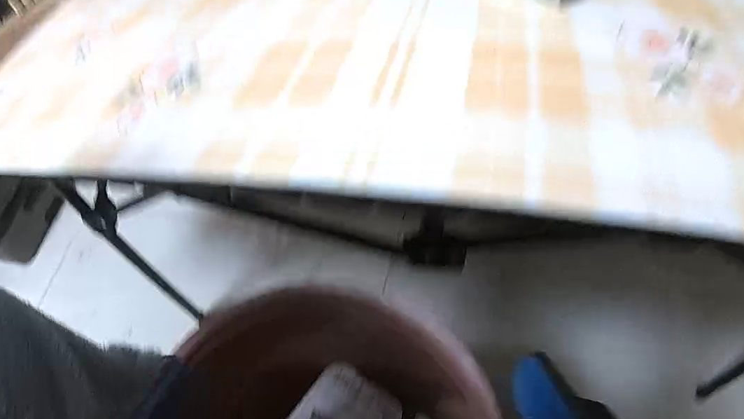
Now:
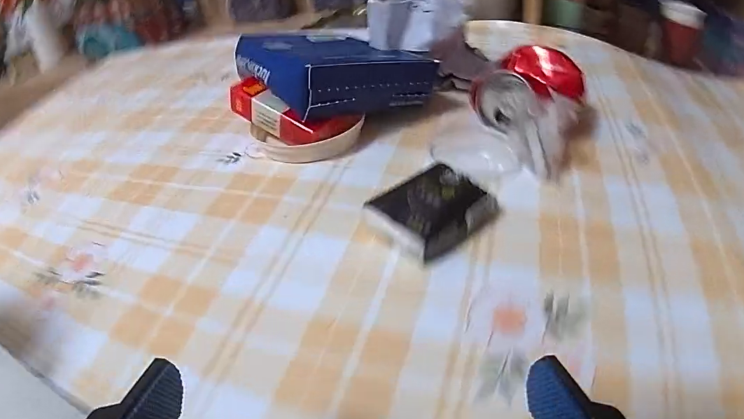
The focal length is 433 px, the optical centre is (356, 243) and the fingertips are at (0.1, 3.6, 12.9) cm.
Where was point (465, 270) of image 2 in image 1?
[599, 10]
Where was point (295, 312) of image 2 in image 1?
[452, 44]
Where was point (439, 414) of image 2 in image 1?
[634, 107]
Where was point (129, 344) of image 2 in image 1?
[258, 105]
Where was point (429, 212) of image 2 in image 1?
out of view
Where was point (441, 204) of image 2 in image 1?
out of view
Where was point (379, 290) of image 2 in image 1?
[530, 22]
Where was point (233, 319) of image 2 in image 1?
[384, 56]
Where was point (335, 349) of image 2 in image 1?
[510, 67]
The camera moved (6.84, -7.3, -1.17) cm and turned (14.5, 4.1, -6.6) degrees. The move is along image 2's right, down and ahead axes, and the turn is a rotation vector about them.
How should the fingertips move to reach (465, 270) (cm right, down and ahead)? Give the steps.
Same point in image 1: (599, 10)
Lens distortion: too large to triangulate
Depth by eye ~ 21.9 cm
Right of the camera = (x - centre x) * depth / focal length = (465 - 356) * 21.9 / 433 = 5.5 cm
Down from the camera = (y - centre y) * depth / focal length = (270 - 243) * 21.9 / 433 = 1.4 cm
Offset = (right, down, depth) - fingertips = (5.5, 1.4, 21.9) - (0.1, 3.6, 12.9) = (5.4, -2.2, 9.0) cm
If I closed now, would that point be between the fingertips? no
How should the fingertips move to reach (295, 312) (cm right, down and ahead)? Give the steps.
Same point in image 1: (452, 44)
Lens distortion: too large to triangulate
Depth by eye ~ 21.0 cm
Right of the camera = (x - centre x) * depth / focal length = (295 - 356) * 21.0 / 433 = -3.0 cm
Down from the camera = (y - centre y) * depth / focal length = (312 - 243) * 21.0 / 433 = 3.3 cm
Offset = (right, down, depth) - fingertips = (-3.0, 3.3, 21.0) - (0.1, 3.6, 12.9) = (-3.1, -0.3, 8.1) cm
If I closed now, would that point be between the fingertips? no
